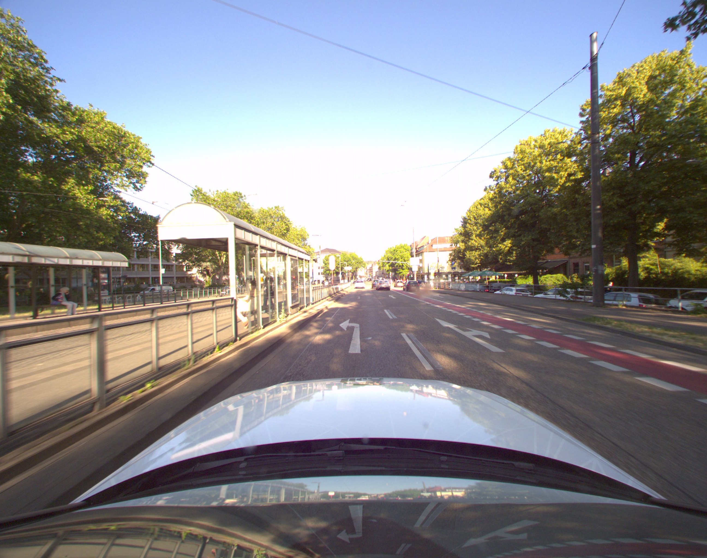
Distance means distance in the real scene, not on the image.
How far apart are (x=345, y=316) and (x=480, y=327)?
17.3 feet

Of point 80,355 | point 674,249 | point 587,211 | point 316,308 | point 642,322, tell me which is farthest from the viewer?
point 587,211

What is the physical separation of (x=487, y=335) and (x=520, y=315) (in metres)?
5.00

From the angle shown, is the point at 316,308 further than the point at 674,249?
No

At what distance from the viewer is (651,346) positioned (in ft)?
19.1

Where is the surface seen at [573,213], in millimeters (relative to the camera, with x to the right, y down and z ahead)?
(16574, -4881, 20419)

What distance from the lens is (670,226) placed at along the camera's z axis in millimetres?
18592

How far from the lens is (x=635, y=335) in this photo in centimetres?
664

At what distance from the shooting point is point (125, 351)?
4972mm

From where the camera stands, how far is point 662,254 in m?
28.9

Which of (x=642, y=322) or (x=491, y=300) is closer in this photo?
(x=642, y=322)

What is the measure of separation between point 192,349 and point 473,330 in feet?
23.3

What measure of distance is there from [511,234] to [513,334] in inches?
946

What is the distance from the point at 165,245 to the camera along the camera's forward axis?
34149 millimetres

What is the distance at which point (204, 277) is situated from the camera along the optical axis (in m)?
75.5

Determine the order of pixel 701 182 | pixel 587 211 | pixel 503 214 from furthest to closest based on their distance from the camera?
pixel 503 214, pixel 587 211, pixel 701 182

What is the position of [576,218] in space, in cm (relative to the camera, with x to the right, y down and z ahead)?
(1680, -450, 2042)

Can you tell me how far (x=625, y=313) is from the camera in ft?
32.5

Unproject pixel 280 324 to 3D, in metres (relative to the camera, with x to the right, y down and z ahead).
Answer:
(-2.40, 1.44, 8.13)

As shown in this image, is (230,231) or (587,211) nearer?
(230,231)

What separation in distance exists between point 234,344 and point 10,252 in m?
11.0

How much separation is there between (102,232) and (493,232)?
38.0 metres

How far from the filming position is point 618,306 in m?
11.7
